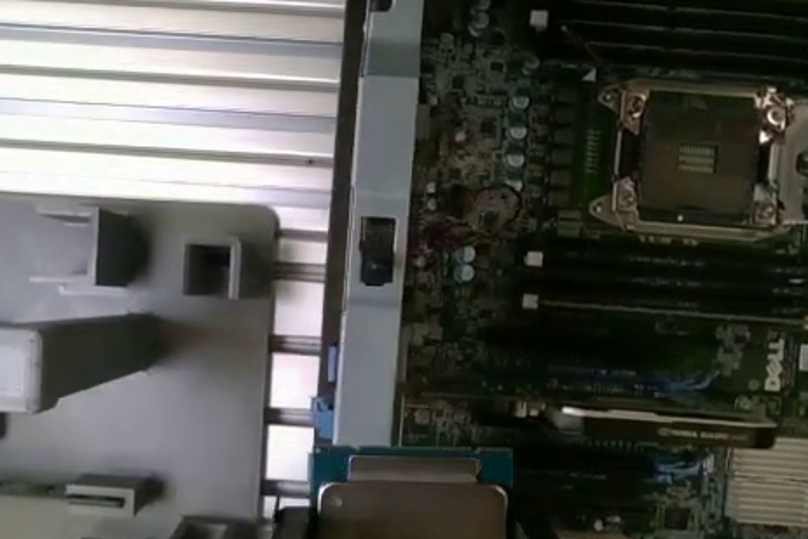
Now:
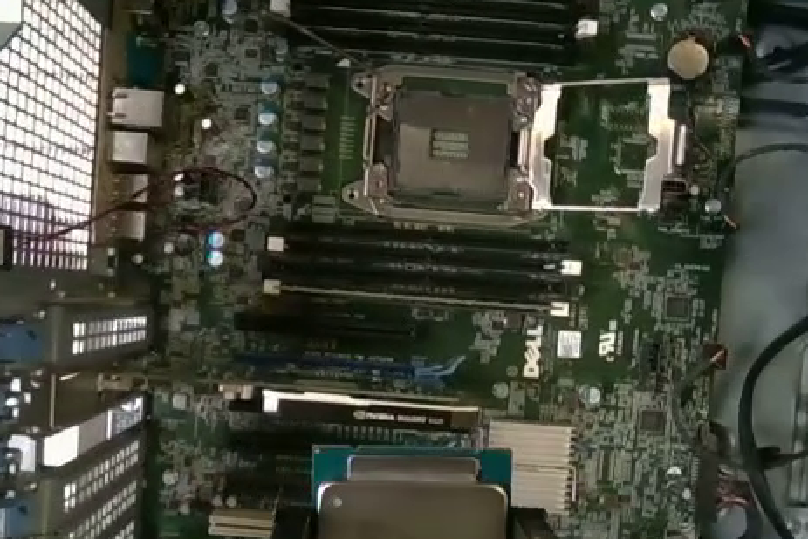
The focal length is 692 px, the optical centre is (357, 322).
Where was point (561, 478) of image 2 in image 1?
[804, 491]
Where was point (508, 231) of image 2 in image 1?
[752, 245]
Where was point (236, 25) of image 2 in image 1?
[482, 38]
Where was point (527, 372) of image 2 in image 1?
[769, 385]
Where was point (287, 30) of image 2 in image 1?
[534, 43]
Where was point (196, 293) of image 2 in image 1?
[439, 308]
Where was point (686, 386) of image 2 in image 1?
out of view
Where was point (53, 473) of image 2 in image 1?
hidden
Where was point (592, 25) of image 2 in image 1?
out of view
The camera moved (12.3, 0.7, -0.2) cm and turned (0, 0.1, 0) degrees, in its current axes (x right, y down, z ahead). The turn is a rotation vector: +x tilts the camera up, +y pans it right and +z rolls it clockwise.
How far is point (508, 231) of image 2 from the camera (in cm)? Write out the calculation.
Same point in image 1: (752, 245)
Lens distortion: small
With the camera's turn undone = (752, 245) rotated by (0, -0.1, 0) degrees = (750, 245)
Parallax in x = 750 - 508 = 242 px
Pixels from centre = 750 - 357 = 393 px
Depth = (focal length * move right - pixels from centre * move ahead) / parallax = (692 * 12.3 - 393 * (-0.2)) / 242 = (8511.6 - (-78.6)) / 242 = 8590.2 / 242 = 35.5 cm
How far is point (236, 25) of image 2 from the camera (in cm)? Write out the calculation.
Same point in image 1: (482, 38)
Lens distortion: small
With the camera's turn undone = (482, 38) rotated by (0, -0.1, 0) degrees = (481, 38)
Parallax in x = 481 - 236 = 245 px
Pixels from centre = 481 - 357 = 124 px
Depth = (focal length * move right - pixels from centre * move ahead) / parallax = (692 * 12.3 - 124 * (-0.2)) / 245 = (8511.6 - (-24.8)) / 245 = 8536.4 / 245 = 34.8 cm
